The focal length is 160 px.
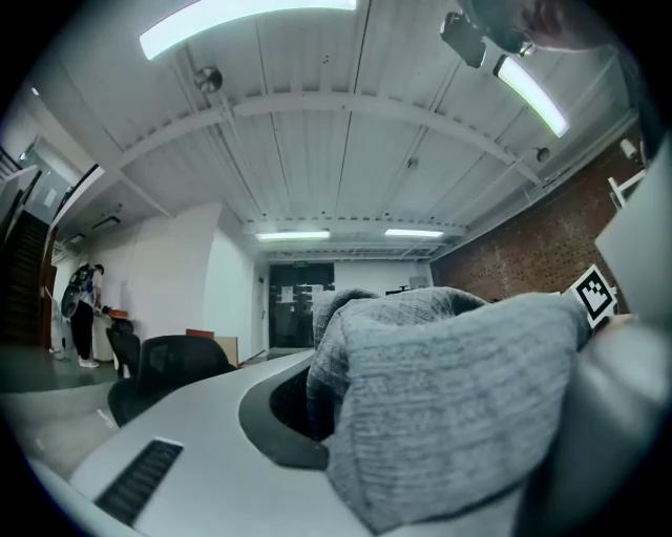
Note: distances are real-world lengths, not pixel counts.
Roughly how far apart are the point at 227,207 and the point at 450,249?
16.758 feet

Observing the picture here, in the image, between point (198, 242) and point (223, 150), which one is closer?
point (223, 150)

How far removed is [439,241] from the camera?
12.260ft

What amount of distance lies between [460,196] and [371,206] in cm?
161.9

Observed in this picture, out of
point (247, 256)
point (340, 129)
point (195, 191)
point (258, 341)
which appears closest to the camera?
point (340, 129)

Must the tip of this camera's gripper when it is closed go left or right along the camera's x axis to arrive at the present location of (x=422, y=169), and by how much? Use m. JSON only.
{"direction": "right", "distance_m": 1.159}

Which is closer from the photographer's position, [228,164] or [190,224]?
[228,164]

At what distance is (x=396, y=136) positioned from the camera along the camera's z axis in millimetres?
1340

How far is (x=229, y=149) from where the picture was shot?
4.301 ft

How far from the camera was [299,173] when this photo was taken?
1.824 metres

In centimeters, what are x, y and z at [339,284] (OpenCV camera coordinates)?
(13.4, 39.8, 453.9)

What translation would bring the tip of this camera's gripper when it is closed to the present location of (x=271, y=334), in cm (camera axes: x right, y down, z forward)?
(-179.9, 173.1, 402.8)

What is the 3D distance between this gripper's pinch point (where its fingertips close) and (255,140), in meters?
2.032

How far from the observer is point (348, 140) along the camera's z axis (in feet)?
4.611

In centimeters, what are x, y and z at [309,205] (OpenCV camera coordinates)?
(-42.3, -108.5, 247.7)

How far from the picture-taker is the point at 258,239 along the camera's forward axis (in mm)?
3457

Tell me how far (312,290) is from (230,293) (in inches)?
96.88

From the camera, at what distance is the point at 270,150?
1.443 m

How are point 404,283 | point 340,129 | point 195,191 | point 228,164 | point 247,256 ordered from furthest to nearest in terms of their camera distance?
point 404,283 > point 247,256 > point 195,191 > point 228,164 > point 340,129

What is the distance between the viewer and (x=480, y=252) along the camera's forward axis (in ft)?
9.343

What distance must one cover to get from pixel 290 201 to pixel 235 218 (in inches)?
42.55

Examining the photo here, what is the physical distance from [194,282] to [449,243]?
17.757 feet

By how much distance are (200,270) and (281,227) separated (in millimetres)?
1580

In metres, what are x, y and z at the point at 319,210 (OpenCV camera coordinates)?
(-0.264, -1.051, 2.634)

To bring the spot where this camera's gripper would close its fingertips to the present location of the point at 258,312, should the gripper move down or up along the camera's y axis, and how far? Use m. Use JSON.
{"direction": "down", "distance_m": 0.955}

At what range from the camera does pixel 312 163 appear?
168.4 centimetres

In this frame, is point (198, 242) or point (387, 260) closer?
point (198, 242)
